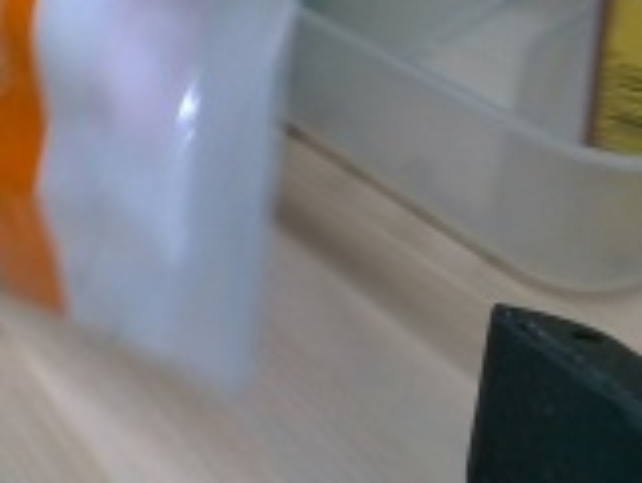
Note to self: check how much farther point [368, 281] is from the camera than point [520, 333]. (in cm) Reply in plain English.
My estimate is 13.5 centimeters.
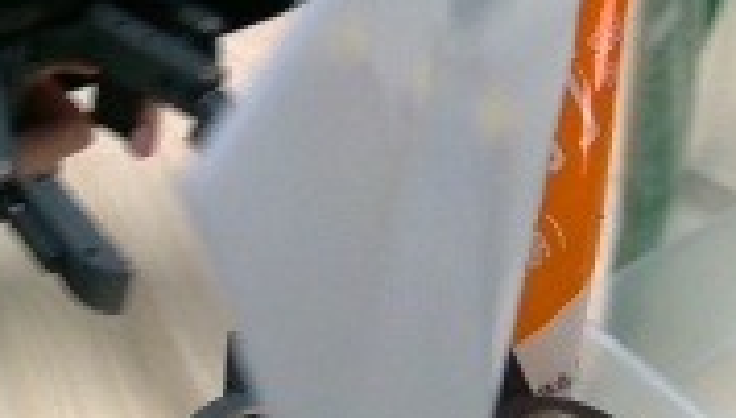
Note to self: check how much farther point [159, 271] is from the camera than point [647, 101]. (in cm) Reply in plain English.
My estimate is 8.9 centimeters.
